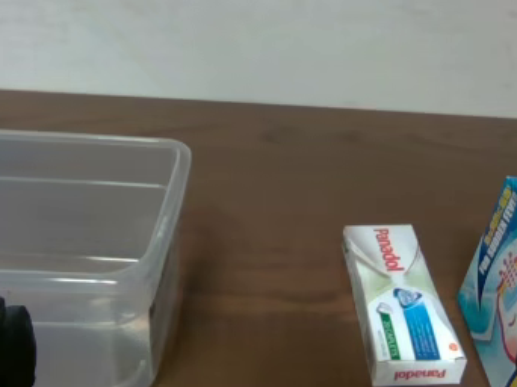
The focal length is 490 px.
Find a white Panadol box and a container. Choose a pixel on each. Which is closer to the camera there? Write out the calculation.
White Panadol box: at (416, 354), depth ≈ 27.0 cm
Container: at (29, 216), depth ≈ 33.8 cm
Compare the depths: 27.0 < 33.8
Answer: white Panadol box
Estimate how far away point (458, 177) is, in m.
0.486
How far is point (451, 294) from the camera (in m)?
0.348
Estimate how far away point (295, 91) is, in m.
0.610
